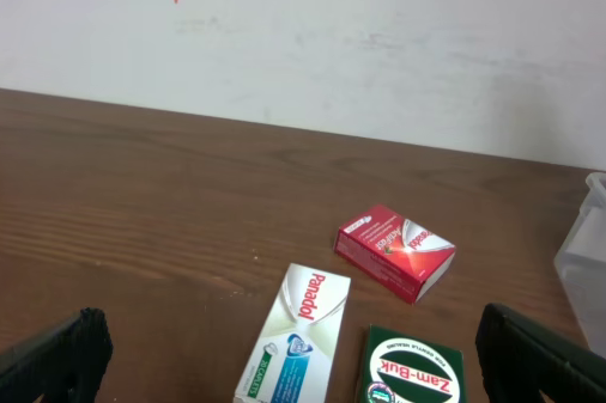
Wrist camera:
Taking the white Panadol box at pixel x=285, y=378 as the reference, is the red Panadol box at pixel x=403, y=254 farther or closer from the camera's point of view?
farther
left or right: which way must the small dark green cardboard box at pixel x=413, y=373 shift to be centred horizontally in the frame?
left
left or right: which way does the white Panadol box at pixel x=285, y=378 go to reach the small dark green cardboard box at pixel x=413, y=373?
right
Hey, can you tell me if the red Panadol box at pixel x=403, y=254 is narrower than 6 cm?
no
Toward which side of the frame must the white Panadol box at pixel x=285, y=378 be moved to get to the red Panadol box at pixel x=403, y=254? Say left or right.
right
